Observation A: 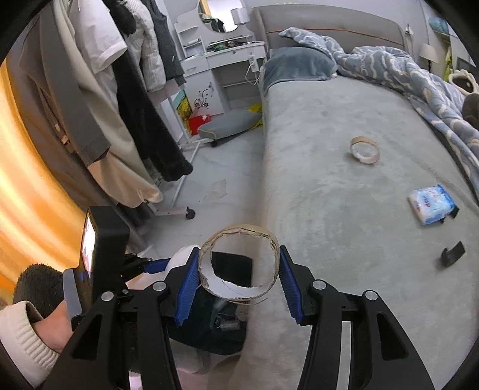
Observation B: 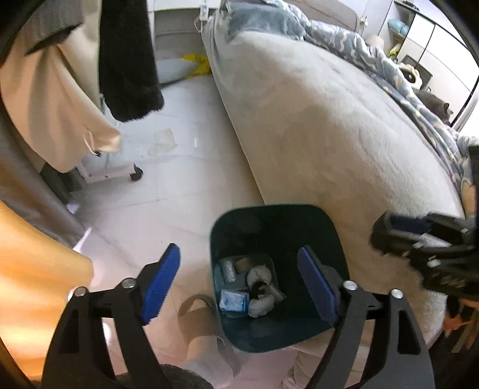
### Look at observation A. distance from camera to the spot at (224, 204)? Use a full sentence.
The estimated depth of the spot at (224, 204) from the camera is 0.893 metres.

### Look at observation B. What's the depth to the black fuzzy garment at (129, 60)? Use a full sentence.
The scene depth at the black fuzzy garment at (129, 60) is 0.232 metres.

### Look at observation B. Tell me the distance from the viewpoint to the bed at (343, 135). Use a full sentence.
The camera's distance to the bed at (343, 135) comes out to 0.249 metres.

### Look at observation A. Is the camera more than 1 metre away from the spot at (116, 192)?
No.

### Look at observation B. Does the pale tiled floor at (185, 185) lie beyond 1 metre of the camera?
No.

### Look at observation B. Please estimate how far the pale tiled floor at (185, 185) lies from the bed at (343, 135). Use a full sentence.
The direct distance between the pale tiled floor at (185, 185) and the bed at (343, 135) works out to 0.504 metres.

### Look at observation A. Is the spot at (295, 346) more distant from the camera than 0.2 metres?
No.

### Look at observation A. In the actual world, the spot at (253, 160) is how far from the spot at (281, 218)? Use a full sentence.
The segment joining the spot at (253, 160) and the spot at (281, 218) has a length of 0.867 metres.

